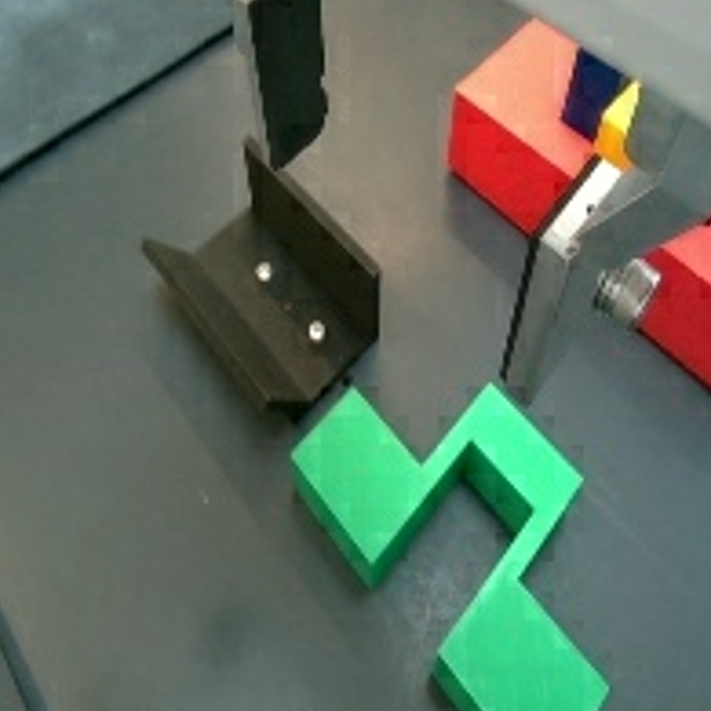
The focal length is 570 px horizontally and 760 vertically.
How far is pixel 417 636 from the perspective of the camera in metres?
0.280

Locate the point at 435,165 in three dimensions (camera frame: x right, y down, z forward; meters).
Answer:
(0.060, -0.107, 0.427)

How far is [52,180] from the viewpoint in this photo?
0.423m

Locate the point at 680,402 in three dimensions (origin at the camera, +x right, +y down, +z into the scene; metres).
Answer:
(0.195, 0.021, 0.336)

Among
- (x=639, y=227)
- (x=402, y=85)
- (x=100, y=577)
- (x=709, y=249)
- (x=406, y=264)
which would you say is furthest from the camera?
(x=402, y=85)

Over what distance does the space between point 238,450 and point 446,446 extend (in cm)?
11.9

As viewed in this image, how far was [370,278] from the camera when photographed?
1.052ft

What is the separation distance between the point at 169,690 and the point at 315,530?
0.295 ft

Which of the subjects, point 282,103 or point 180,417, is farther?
point 180,417

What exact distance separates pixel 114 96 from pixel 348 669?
0.372 meters

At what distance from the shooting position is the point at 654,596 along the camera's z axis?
0.287 metres

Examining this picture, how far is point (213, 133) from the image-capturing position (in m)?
0.445

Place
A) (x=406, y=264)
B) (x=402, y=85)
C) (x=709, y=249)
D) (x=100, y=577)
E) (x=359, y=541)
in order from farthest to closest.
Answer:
(x=402, y=85) > (x=406, y=264) > (x=709, y=249) > (x=100, y=577) > (x=359, y=541)

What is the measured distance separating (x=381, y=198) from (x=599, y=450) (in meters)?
0.197

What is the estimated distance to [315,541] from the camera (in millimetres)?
302

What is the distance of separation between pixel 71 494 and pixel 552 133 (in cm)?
33.1

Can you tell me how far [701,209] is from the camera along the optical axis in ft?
0.299

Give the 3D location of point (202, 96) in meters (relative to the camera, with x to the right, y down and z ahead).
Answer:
(-0.124, -0.158, 0.465)

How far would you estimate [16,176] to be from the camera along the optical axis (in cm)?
42.5

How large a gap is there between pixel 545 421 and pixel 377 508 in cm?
11.7

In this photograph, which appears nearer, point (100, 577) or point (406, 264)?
point (100, 577)

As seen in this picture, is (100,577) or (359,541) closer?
(359,541)

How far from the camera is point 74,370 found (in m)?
0.351
